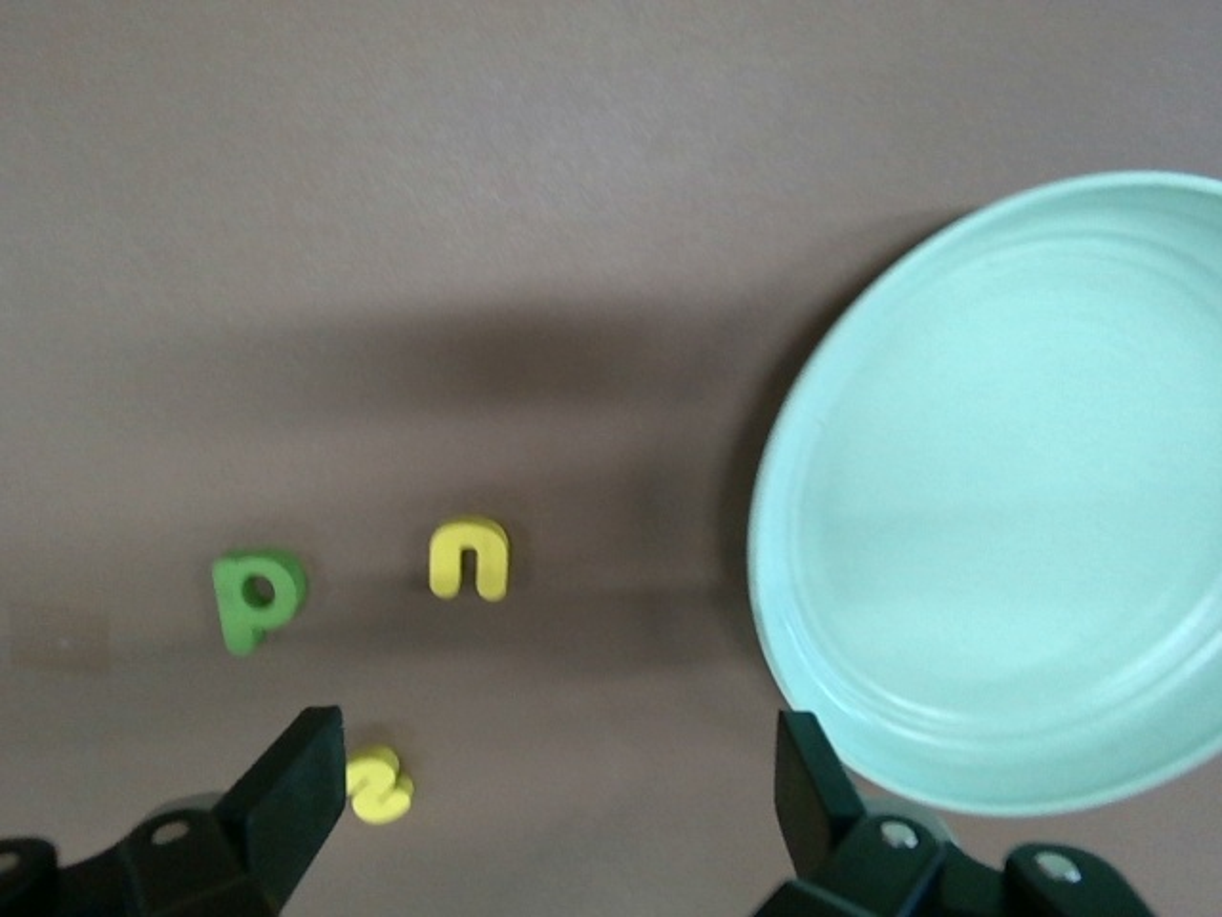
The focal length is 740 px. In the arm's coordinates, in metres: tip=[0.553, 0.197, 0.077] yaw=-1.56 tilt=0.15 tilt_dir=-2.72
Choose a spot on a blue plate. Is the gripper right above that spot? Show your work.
Blue plate: pixel (986, 511)
Going straight down, the gripper lands at: (565, 586)
Gap right in the picture ≈ 0.136 m
Gap up in the picture ≈ 0.023 m
Picture right, in the arm's axes = (cos(yaw), sin(yaw)) = (cos(-1.56), sin(-1.56)) = (0.011, -1.000)
Picture up, in the arm's axes = (-sin(yaw), cos(yaw)) = (1.000, 0.011)
Move = gap right · picture right + gap up · picture up = 0.136 · (0.011, -1.000) + 0.023 · (1.000, 0.011) = (0.024, -0.136) m
New position = tip + move = (0.553, 0.197) + (0.024, -0.136) = (0.577, 0.061) m
Length of the move = √(0.024² + (-0.136)²) = 0.138 m
Lined up (within 0.02 m)? 0.138 ≥ 0.02, so no
